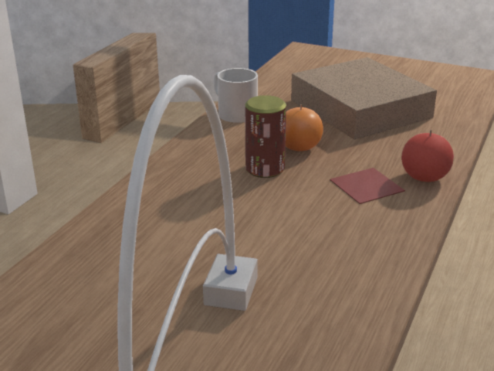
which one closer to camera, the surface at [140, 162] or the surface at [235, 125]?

surface at [140, 162]

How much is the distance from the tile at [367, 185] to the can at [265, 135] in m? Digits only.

0.18

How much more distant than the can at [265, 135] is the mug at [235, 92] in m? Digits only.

0.20

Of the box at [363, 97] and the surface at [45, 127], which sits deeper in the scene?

surface at [45, 127]

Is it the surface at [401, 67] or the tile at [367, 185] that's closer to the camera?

tile at [367, 185]

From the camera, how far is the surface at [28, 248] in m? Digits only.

2.62

